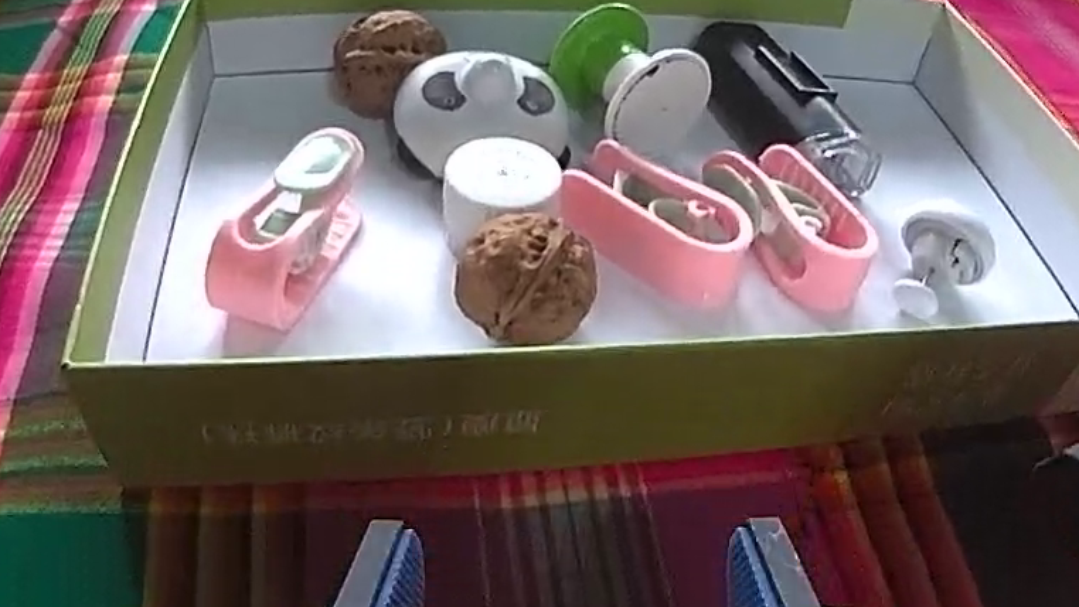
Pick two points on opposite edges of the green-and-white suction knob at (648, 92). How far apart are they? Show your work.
Actual span ≈ 4.3 cm
Opposite edges: (564, 33), (695, 126)
Span in the image = √((695 − 564)² + (126 − 33)²) = 161 px
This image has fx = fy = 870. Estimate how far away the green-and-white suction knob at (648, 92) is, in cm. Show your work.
Depth = focal length × actual span / span in the image = 870 × 4.3 / 161 = 23.2 cm
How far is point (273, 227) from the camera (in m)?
0.175
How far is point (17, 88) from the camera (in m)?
0.232
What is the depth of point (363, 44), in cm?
21.6
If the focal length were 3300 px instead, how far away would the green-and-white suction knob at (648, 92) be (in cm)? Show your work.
Depth = focal length × actual span / span in the image = 3300 × 4.3 / 161 = 88.1 cm
